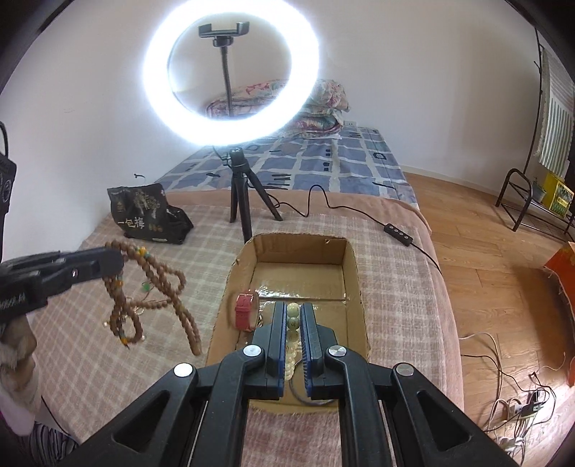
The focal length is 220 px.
**How far off is the box at (x=302, y=252) from whoever took this picture? Report lengths in centimetres.**
37.9 centimeters, roughly.

**Checking: how far is the spot at pixel (x=372, y=225) from my camera right now? Report lengths in centimetres.**
Around 47.3 centimeters.

**What distance is the spot at pixel (x=408, y=315) from the camera at? Report lengths in centimetres.**
I'd estimate 30.2 centimeters.

**Can you tell me which is farther away, the red watch at (x=246, y=309) or the spot at pixel (x=217, y=174)?**
The spot at pixel (x=217, y=174) lies farther out.

**From the camera, how far is the spot at pixel (x=192, y=184)? Report lengths in centimetres.**
Depth: 70.8 centimeters.

**Between the red watch at (x=246, y=309) and the box at (x=302, y=252), what's the distance? Report lengths in centimetres.**
It's about 15.2 centimeters.

**Using depth, how far is the spot at pixel (x=371, y=292) from the spot at pixel (x=217, y=174)? Report lengths in centimetres.**
I'd say 65.7 centimeters.

**How far away from the viewer does the spot at pixel (x=371, y=292) sit? Report lengths in centimetres.**
Somewhere near 34.1 centimeters.

